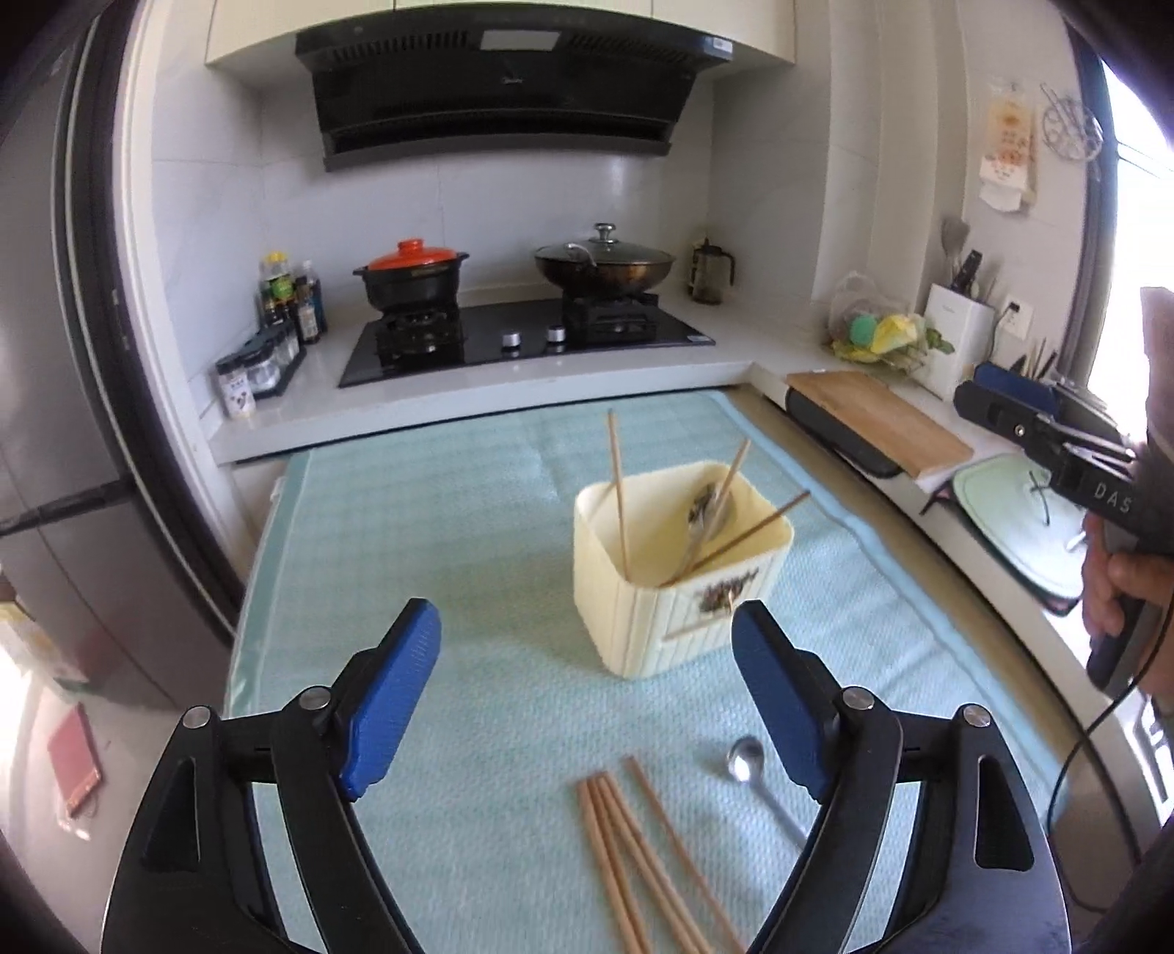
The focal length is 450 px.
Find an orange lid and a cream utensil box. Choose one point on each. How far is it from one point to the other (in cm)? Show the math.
Orange lid: pixel (409, 253), depth ≈ 78.8 cm
Cream utensil box: pixel (646, 627), depth ≈ 32.6 cm
Offset in the image plane ≈ 70.4 cm
Depth offset = 78.8 - 32.6 = 46.2 cm
Total distance = √(offset in the image plane² + depth offset²) = √(70.4² + 46.2²) = 84.2 cm
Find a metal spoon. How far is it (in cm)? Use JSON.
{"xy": [748, 759], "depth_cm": 29.4}
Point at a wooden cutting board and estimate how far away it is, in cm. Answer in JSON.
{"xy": [910, 439], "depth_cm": 57.9}
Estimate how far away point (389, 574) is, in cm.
46.5
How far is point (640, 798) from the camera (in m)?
0.287
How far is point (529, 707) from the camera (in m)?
0.353
